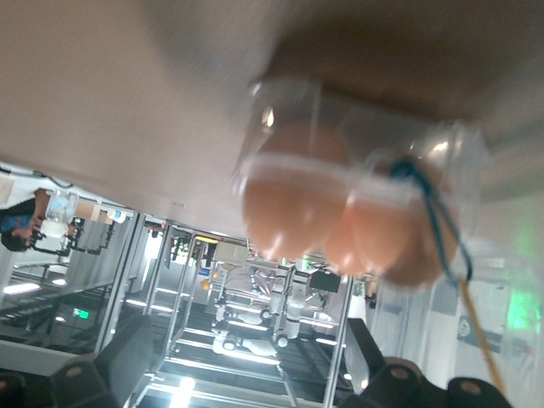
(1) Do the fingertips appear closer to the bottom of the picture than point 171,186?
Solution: yes
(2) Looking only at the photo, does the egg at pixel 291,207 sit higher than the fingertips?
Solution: yes
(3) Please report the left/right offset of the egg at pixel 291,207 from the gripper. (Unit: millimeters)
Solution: right: 18
